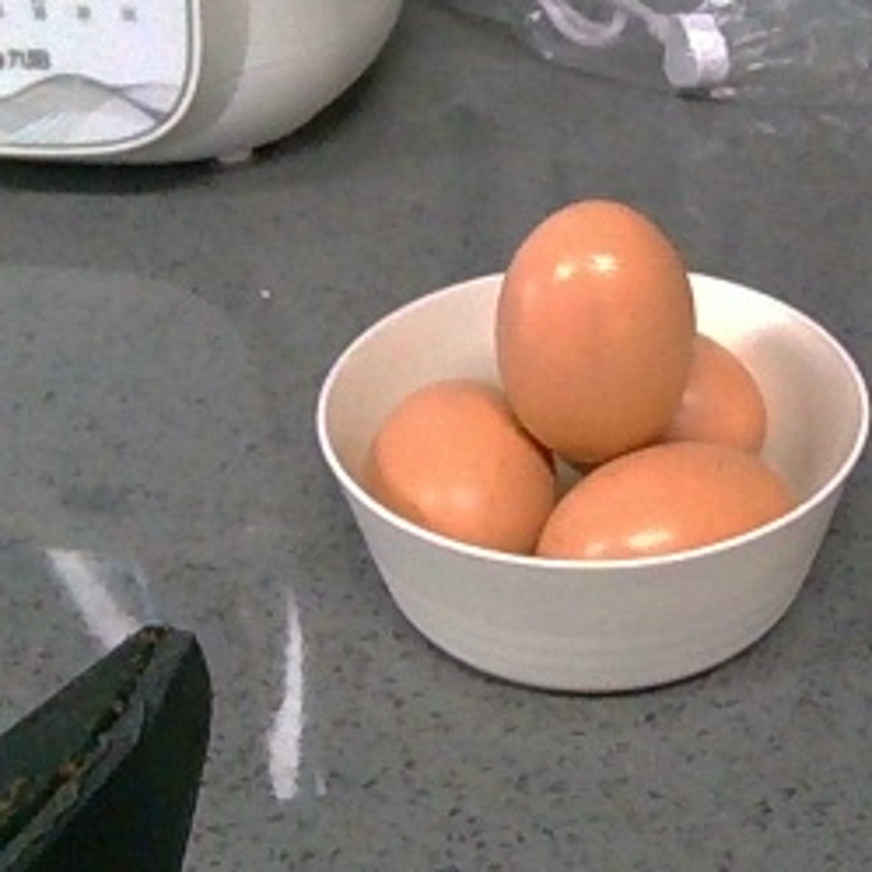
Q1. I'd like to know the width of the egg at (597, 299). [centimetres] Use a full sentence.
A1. From the image, the width of the egg at (597, 299) is estimated at 4.1cm.

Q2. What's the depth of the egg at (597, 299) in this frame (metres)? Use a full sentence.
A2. From the viewpoint of this photo, the egg at (597, 299) is 0.283m away.

